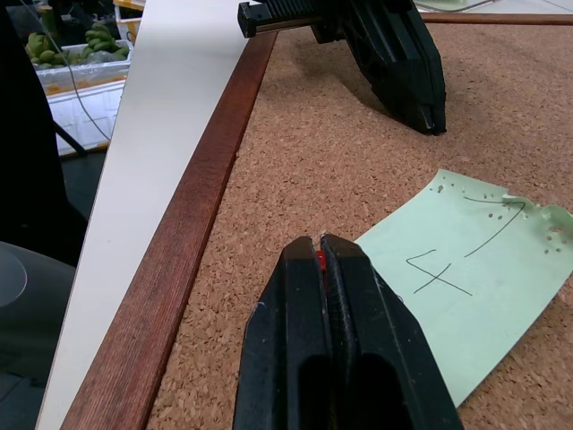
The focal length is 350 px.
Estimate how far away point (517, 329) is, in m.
0.09
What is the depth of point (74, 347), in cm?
9.7
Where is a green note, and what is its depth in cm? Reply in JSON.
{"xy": [474, 310], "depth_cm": 9.8}
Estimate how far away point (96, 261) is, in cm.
11.7
